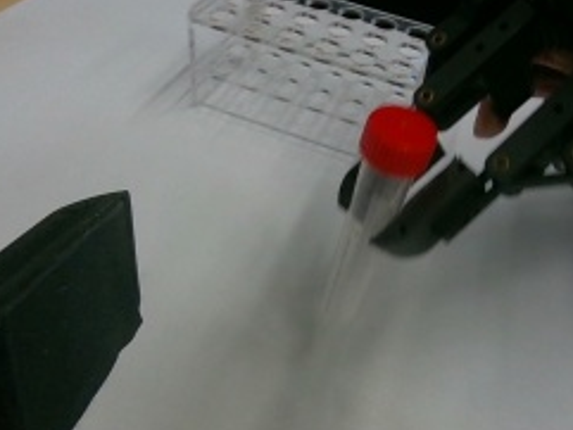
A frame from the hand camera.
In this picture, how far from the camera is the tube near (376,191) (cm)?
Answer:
16.3cm
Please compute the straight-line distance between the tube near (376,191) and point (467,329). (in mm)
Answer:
144mm
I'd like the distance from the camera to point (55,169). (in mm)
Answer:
324mm
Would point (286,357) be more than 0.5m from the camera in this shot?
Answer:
no
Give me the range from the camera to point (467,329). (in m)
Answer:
0.270m
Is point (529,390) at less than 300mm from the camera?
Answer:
yes
